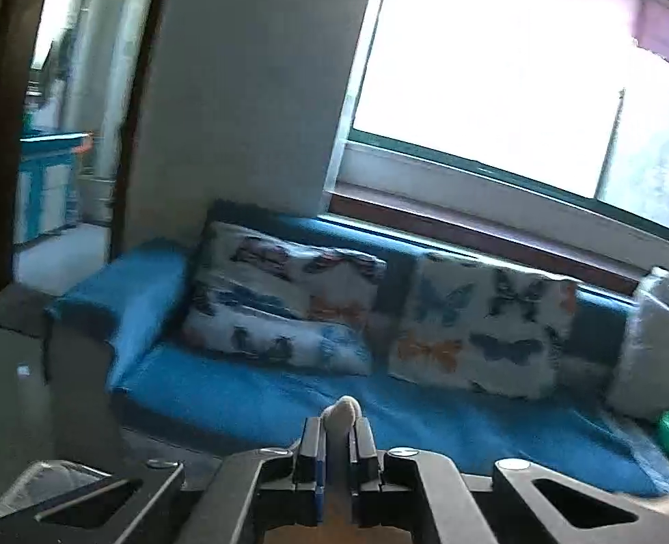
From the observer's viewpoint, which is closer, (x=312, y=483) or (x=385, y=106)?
(x=312, y=483)

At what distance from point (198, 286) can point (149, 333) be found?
291 millimetres

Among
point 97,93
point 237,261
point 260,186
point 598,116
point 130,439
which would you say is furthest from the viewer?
point 97,93

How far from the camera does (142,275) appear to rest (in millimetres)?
1412

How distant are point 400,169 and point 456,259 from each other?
0.80 meters

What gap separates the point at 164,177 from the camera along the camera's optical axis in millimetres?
1867

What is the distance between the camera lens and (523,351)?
1663mm

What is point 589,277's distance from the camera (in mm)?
2097

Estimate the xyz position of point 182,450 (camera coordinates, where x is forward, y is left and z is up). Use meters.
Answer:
(1.166, 0.378, -0.439)

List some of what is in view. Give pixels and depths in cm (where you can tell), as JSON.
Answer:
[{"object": "doorway", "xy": [81, 100], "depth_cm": 350.3}, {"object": "cloth", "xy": [341, 414]}]

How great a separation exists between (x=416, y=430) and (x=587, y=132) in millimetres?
1989

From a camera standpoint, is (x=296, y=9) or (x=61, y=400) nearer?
(x=61, y=400)

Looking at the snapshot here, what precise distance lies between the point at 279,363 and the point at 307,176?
729mm

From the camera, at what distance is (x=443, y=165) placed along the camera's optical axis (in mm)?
2391

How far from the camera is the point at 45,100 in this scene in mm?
3110

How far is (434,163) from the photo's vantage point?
93.66 inches

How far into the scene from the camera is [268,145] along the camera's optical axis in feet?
6.01

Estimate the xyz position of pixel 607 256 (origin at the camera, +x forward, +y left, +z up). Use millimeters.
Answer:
(2429, -1451, 100)
